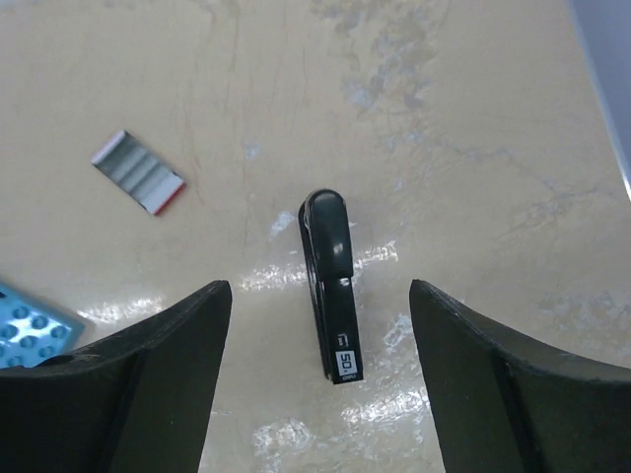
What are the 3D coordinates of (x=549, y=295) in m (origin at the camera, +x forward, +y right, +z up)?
(0.344, 0.202, -0.047)

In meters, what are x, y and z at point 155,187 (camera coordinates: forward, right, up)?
(0.321, -0.140, 0.046)

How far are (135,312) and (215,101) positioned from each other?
193 mm

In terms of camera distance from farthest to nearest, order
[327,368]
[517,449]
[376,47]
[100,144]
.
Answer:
[376,47] > [100,144] > [327,368] > [517,449]

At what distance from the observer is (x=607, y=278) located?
35.0 centimetres

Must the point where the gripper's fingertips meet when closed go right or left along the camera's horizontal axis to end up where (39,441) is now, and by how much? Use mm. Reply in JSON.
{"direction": "left", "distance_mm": 38}

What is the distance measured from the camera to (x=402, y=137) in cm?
35.2

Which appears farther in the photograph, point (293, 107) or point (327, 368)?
point (293, 107)

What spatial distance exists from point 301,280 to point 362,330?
6.7 cm

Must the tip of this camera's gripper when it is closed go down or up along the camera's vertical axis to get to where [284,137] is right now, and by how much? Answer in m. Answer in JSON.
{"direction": "up", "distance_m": 0.111}

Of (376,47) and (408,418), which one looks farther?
(376,47)

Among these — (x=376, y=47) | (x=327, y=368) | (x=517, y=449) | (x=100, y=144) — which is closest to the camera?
(x=517, y=449)

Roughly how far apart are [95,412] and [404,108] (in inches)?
13.77

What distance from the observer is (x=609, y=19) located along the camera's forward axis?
379 millimetres

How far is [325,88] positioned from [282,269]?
169mm

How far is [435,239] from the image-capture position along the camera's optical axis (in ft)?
1.12

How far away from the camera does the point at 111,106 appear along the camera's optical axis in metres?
0.34

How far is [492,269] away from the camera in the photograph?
1.124 ft

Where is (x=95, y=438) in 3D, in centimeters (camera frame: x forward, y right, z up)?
(6.3, -3.7, -3.2)

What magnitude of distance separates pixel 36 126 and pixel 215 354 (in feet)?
1.05

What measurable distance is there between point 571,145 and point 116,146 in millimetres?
411

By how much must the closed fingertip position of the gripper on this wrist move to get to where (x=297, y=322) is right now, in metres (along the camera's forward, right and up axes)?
(0.174, -0.020, -0.049)

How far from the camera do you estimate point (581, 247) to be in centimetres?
35.2

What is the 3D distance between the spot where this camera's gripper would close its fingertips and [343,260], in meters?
0.12

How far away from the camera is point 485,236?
34.6 centimetres

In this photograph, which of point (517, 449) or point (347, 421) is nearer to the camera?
point (517, 449)

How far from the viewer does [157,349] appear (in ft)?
0.27
